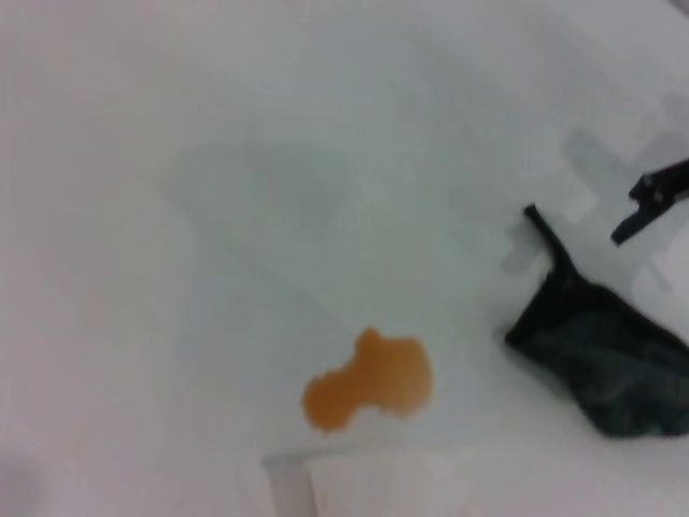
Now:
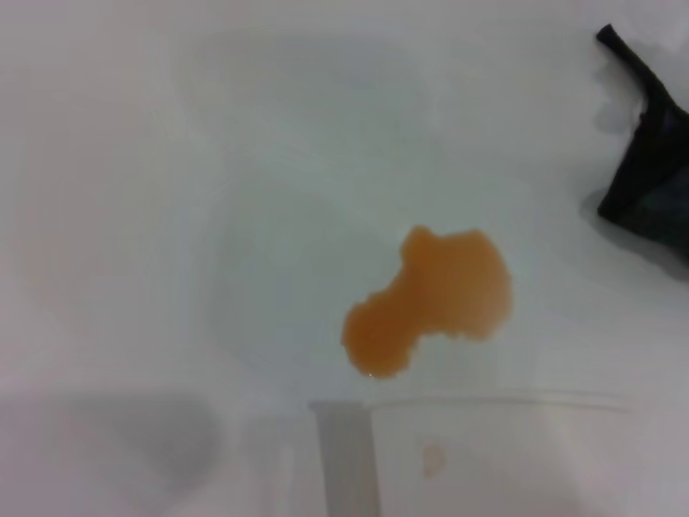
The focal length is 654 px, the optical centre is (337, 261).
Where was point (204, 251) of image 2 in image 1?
[211, 319]
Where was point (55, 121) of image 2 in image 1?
[119, 208]
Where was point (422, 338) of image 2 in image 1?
[361, 410]
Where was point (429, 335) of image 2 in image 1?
[366, 408]
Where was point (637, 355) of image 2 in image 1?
[520, 451]
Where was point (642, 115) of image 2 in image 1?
[549, 275]
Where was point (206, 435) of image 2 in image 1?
[192, 453]
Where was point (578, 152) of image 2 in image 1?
[497, 292]
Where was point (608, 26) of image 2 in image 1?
[533, 205]
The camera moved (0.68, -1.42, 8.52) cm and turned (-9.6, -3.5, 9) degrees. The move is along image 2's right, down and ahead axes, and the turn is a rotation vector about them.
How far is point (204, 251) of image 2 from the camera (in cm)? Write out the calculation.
Same point in image 1: (211, 319)
Lens distortion: small
With the camera's turn undone = (211, 319) rotated by (9.6, 3.5, -9) degrees = (254, 225)
Parallax in x = 254 − 204 = 50 px
Pixels from centre = 254 − 337 = -83 px
Depth = (focal length × move right − pixels from centre × move ahead) ÷ parallax = (654 × 0.68 − (-83) × 8.52) ÷ 50 = (444.72 − (-707.16)) ÷ 50 = 1151.88 ÷ 50 = 23.0 cm
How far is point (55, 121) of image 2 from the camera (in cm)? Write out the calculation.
Same point in image 1: (119, 208)
Lens distortion: small
With the camera's turn undone = (119, 208) rotated by (9.6, 3.5, -9) degrees = (144, 130)
Parallax in x = 144 − 55 = 89 px
Pixels from centre = 144 − 337 = -193 px
Depth = (focal length × move right − pixels from centre × move ahead) ÷ parallax = (654 × 0.68 − (-193) × 8.52) ÷ 89 = (444.72 − (-1644.36)) ÷ 89 = 2089.08 ÷ 89 = 23.5 cm
